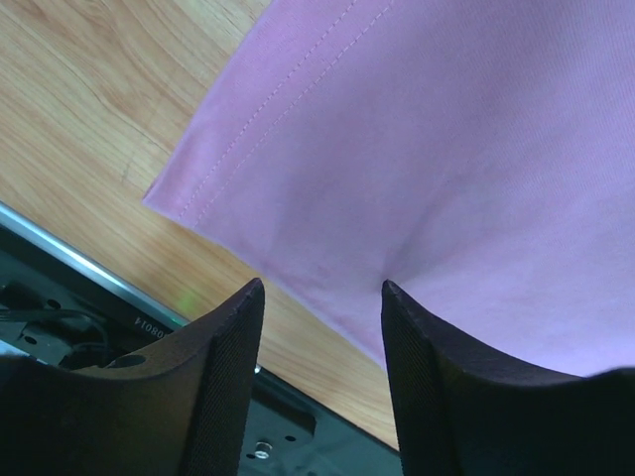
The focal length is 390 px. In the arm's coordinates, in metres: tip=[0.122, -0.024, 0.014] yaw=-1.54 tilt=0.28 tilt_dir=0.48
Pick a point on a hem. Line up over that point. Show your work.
Hem: pixel (298, 288)
Spot straight below the gripper: (324, 278)
Offset right in the image ≈ -0.011 m
Offset up in the image ≈ -0.007 m
Image right, in the arm's axes = (cos(yaw), sin(yaw)) = (cos(-1.54), sin(-1.54)) = (0.031, -1.000)
Image up, in the arm's axes = (-sin(yaw), cos(yaw)) = (1.000, 0.031)
Move = offset right · image right + offset up · image up = -0.011 · (0.031, -1.000) + (-0.007) · (1.000, 0.031) = (-0.007, 0.011) m
Target = tip + move = (0.122, -0.024) + (-0.007, 0.011) = (0.115, -0.013) m
Distance to move = √((-0.007)² + 0.011²) = 0.013 m
Already lined up (within 0.02 m)? 0.013 < 0.02, so yes
